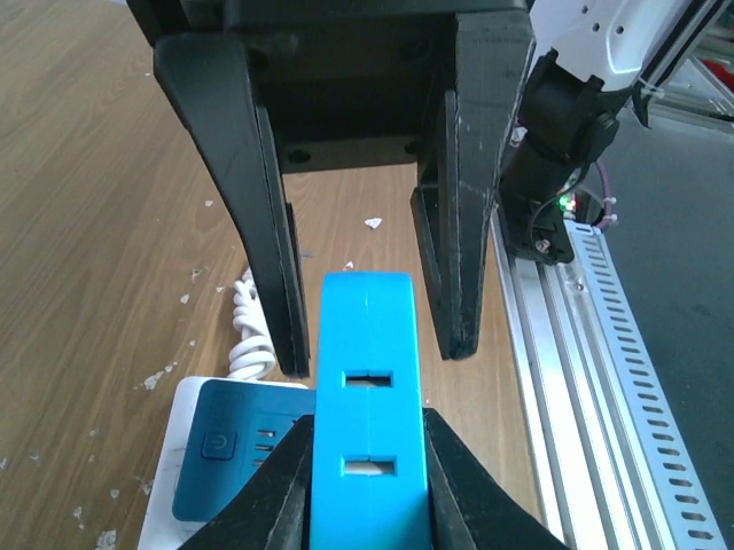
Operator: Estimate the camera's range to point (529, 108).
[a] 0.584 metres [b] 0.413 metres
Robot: b
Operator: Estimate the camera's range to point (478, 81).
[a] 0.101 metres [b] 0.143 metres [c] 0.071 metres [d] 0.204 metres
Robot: a
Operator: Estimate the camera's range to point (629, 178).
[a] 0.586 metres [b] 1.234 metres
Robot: a
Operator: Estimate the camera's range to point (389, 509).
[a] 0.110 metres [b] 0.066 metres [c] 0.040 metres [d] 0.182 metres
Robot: b
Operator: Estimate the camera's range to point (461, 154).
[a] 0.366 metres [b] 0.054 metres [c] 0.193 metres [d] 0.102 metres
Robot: d
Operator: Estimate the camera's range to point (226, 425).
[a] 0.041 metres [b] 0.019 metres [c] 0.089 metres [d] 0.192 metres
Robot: d
